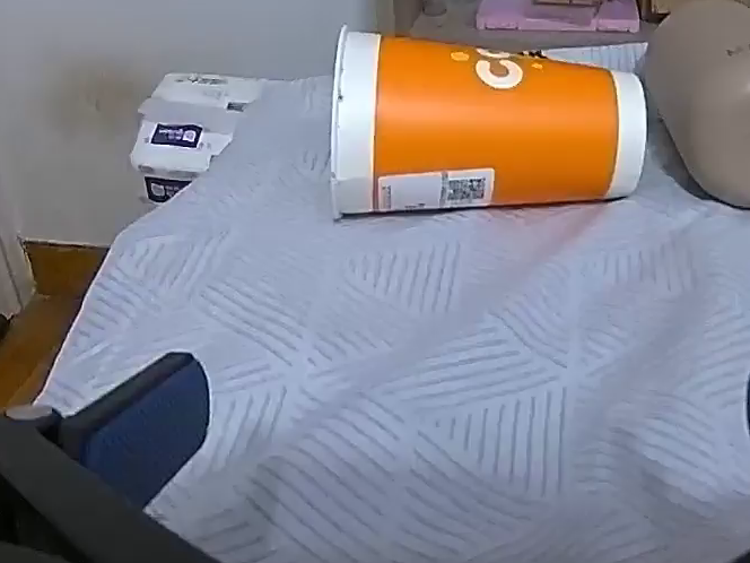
[request] Jaw opening for the orange cup near (436,127)? Reply in plain English.
[reply] Somewhere near 6.7 cm.
[request] Guess the length of the orange cup near (436,127). Reply in plain English.
[reply] Roughly 13.5 cm at its longest.
